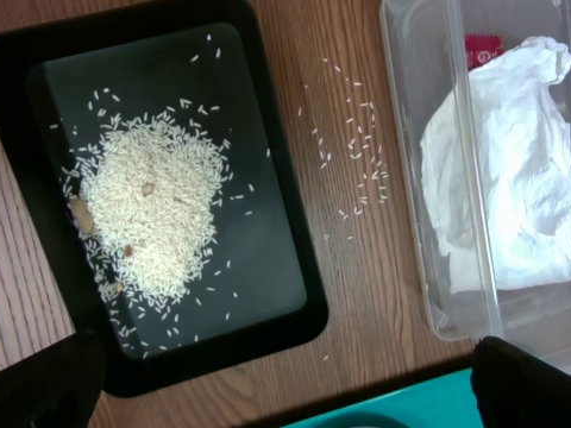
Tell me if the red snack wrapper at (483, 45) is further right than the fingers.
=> yes
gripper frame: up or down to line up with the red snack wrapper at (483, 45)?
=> up
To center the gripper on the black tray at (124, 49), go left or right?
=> left
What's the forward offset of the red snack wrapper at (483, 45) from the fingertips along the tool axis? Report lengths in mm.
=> 249
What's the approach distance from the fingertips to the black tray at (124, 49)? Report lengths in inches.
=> 9.7
